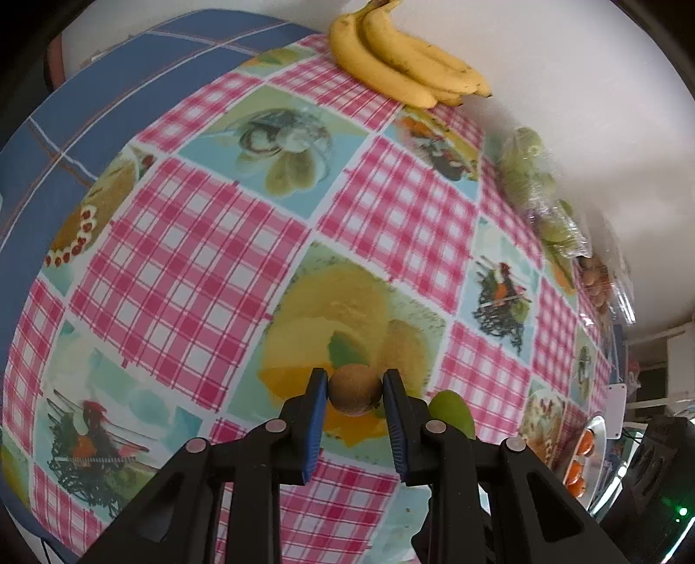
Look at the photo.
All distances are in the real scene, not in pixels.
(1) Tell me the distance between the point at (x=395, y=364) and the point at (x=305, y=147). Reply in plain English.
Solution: roughly 170 millimetres
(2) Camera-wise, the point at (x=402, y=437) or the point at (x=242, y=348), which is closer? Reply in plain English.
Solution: The point at (x=402, y=437) is in front.
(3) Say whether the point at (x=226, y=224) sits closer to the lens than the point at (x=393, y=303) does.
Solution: yes
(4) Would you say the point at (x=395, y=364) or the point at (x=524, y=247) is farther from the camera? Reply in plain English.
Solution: The point at (x=524, y=247) is more distant.
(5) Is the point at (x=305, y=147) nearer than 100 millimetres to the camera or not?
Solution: no
